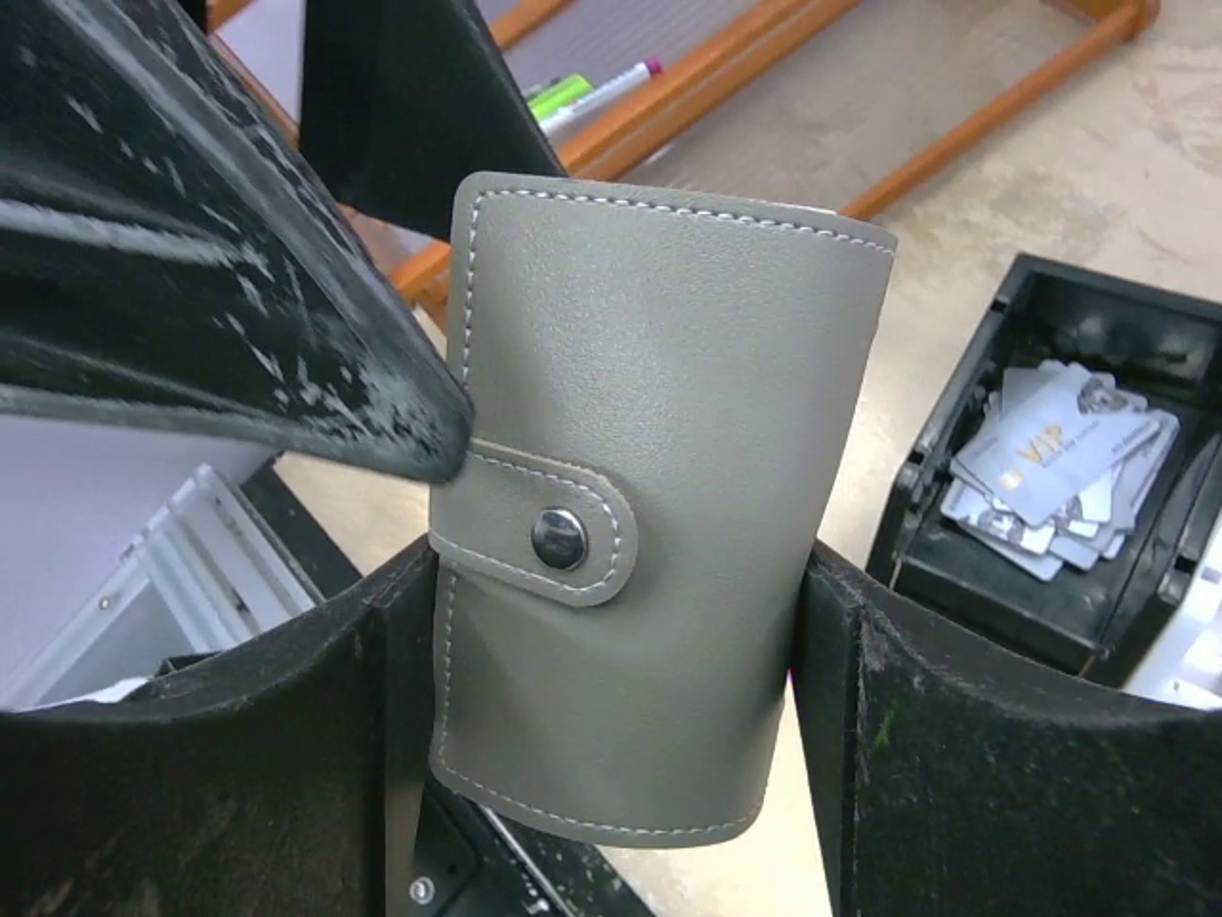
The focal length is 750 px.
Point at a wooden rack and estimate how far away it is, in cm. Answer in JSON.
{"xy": [646, 104], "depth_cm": 38.4}
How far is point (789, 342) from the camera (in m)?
0.110
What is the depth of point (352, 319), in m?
0.085
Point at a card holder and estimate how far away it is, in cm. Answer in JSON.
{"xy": [659, 344], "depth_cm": 10.8}
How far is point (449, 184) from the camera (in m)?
0.172
